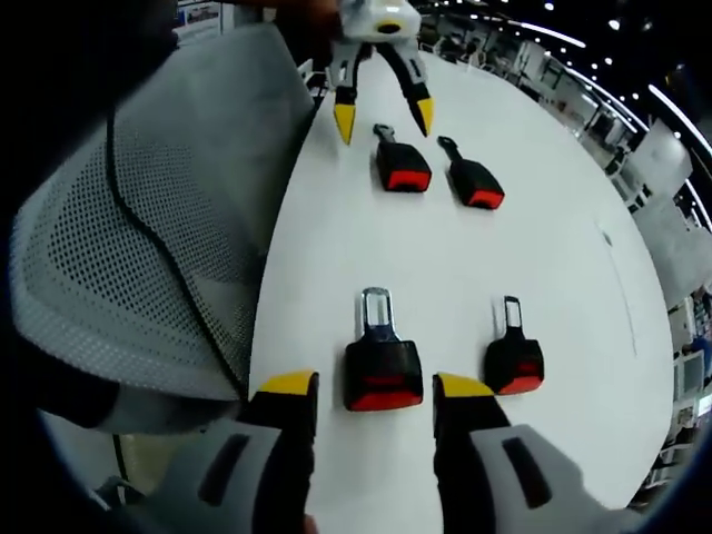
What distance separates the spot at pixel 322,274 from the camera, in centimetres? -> 18.5 centimetres
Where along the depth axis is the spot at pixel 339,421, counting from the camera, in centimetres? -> 13.6 centimetres
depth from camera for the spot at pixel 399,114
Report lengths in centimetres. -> 34.5 centimetres
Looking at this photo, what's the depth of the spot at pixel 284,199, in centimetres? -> 21.8 centimetres
